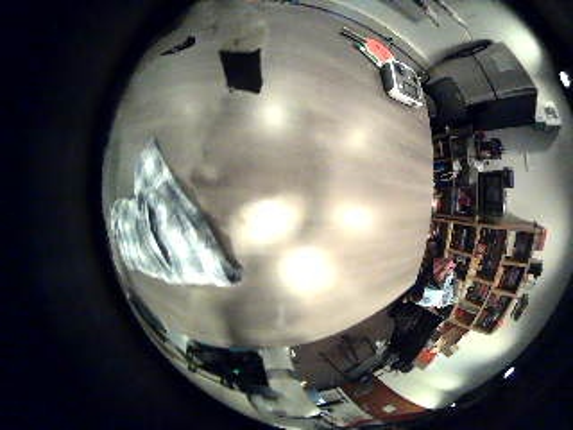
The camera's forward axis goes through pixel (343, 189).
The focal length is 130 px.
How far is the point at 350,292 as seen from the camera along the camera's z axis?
11.45 inches

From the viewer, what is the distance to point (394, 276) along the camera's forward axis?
0.37 m

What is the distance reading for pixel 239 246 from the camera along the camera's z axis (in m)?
0.18

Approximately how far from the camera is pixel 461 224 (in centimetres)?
143.3

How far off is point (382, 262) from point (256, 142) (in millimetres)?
410

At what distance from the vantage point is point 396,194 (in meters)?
0.36

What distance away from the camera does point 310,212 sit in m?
0.25

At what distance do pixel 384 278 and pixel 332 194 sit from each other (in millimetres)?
303

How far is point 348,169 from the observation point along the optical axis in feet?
0.94

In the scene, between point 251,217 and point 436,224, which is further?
point 436,224

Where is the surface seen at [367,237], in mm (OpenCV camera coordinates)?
(59, 117, 314)

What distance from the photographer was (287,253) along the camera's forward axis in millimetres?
226

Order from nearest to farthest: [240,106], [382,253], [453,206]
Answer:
[240,106], [382,253], [453,206]

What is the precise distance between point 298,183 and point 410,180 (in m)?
0.34

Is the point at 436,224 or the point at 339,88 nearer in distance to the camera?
the point at 339,88

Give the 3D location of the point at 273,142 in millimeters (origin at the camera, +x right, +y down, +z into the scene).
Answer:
(-126, -84, 216)

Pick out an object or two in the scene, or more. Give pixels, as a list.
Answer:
- cloth (171, 224)

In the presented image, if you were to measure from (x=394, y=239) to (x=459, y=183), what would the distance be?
1.79 m
